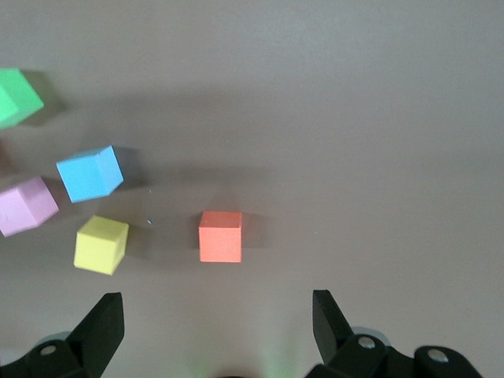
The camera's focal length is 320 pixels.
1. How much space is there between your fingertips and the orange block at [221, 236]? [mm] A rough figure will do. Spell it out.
Three hundred twenty millimetres.
